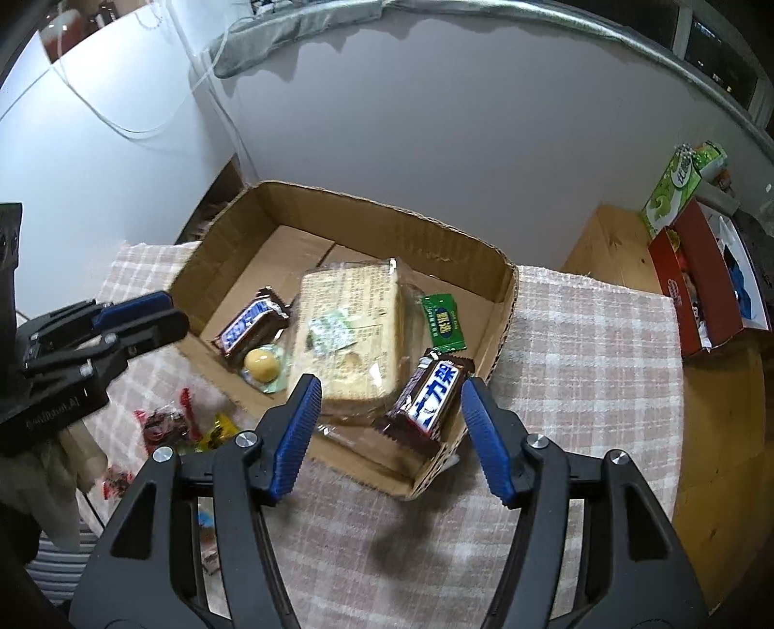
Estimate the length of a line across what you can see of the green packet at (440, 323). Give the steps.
Real size ≈ 2.3 cm
Endpoints: (428, 326), (458, 319)
Apparent size = √((458 - 428)² + (326 - 319)²) = 31 px
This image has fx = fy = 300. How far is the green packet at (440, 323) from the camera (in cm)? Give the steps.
Depth = focal length · real size / apparent size = 300 · 2.3 / 31 = 22.3 cm
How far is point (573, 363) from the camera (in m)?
0.21
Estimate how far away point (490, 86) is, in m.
0.42
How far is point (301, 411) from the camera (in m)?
0.09
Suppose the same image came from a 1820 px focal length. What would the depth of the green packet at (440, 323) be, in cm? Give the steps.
Depth = focal length · real size / apparent size = 1820 · 2.3 / 31 = 135.0 cm
